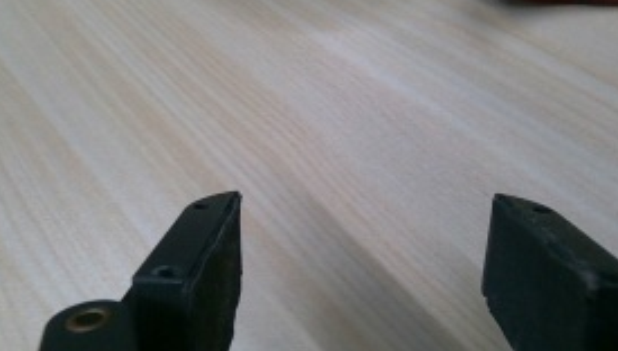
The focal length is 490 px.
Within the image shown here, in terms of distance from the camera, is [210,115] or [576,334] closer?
[576,334]

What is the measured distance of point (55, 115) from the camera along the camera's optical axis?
0.171 metres

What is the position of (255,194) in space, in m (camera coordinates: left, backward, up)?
(0.015, -0.141, -0.006)

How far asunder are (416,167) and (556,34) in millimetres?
57

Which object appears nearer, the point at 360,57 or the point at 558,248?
the point at 558,248

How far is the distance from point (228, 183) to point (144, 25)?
75 millimetres

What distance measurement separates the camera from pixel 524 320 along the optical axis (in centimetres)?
8.1

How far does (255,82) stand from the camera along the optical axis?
0.158 m

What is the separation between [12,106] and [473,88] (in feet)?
0.520

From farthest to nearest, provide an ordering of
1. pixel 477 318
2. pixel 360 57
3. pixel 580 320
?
pixel 360 57, pixel 477 318, pixel 580 320

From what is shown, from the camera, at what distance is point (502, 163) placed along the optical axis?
12.8cm

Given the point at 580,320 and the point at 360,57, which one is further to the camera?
the point at 360,57

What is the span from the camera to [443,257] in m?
0.122

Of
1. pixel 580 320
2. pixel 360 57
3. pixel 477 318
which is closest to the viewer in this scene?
pixel 580 320

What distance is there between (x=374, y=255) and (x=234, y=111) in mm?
64

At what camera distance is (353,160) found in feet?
0.455

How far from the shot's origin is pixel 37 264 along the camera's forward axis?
14.9 centimetres

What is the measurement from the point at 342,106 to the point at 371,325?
0.208 ft

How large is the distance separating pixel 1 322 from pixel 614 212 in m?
0.171

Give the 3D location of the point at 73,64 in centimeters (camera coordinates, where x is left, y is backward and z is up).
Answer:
(8.6, -17.9, 4.0)

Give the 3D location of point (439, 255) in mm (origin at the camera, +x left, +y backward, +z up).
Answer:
(-33, -123, -20)

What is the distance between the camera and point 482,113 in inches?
5.33

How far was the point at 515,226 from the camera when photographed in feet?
0.274
